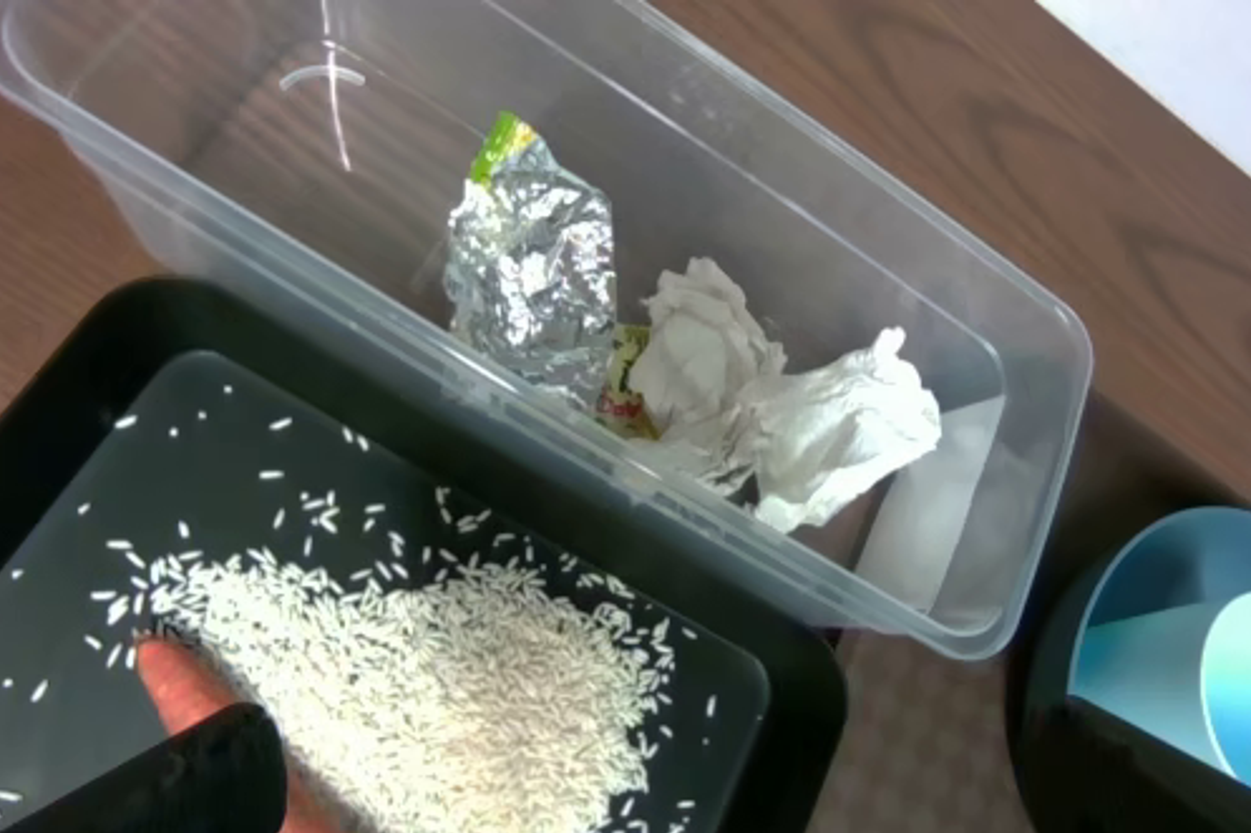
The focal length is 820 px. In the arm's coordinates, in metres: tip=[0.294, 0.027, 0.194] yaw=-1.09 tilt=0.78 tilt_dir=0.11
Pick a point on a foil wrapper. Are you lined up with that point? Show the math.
Foil wrapper: pixel (532, 217)
Where the gripper would land if it went straight down: (445, 695)
Offset right in the image ≈ 0.014 m
Offset up in the image ≈ 0.161 m
Image right, in the arm's axes = (cos(yaw), sin(yaw)) = (cos(-1.09), sin(-1.09)) = (0.462, -0.887)
Image up, in the arm's axes = (-sin(yaw), cos(yaw)) = (0.887, 0.462)
Move = offset right · image right + offset up · image up = 0.014 · (0.462, -0.887) + 0.161 · (0.887, 0.462) = (0.149, 0.062) m
Goal = tip + move = (0.294, 0.027) + (0.149, 0.062) = (0.443, 0.089) m
Length of the move = √(0.149² + 0.062²) = 0.161 m
Lined up (within 0.02 m)? 0.161 ≥ 0.02, so no
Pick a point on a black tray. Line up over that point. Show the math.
Black tray: pixel (174, 353)
Where the gripper would land if it went straight down: (445, 695)
Offset right in the image ≈ -0.096 m
Offset up in the image ≈ 0.109 m
Image right, in the arm's axes = (cos(yaw), sin(yaw)) = (cos(-1.09), sin(-1.09)) = (0.462, -0.887)
Image up, in the arm's axes = (-sin(yaw), cos(yaw)) = (0.887, 0.462)
Move = offset right · image right + offset up · image up = -0.096 · (0.462, -0.887) + 0.109 · (0.887, 0.462) = (0.052, 0.136) m
Goal = tip + move = (0.294, 0.027) + (0.052, 0.136) = (0.346, 0.163) m
Length of the move = √(0.052² + 0.136²) = 0.146 m
Already lined up (within 0.02 m)? 0.146 ≥ 0.02, so no
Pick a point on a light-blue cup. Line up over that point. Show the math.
Light-blue cup: pixel (1227, 675)
Where the gripper would land if it went straight down: (445, 695)
Offset right in the image ≈ 0.289 m
Offset up in the image ≈ 0.008 m
Image right, in the arm's axes = (cos(yaw), sin(yaw)) = (cos(-1.09), sin(-1.09)) = (0.462, -0.887)
Image up, in the arm's axes = (-sin(yaw), cos(yaw)) = (0.887, 0.462)
Move = offset right · image right + offset up · image up = 0.289 · (0.462, -0.887) + 0.008 · (0.887, 0.462) = (0.141, -0.253) m
Goal = tip + move = (0.294, 0.027) + (0.141, -0.253) = (0.435, -0.226) m
Length of the move = √(0.141² + (-0.253)²) = 0.290 m
Already lined up (within 0.02 m)? 0.290 ≥ 0.02, so no
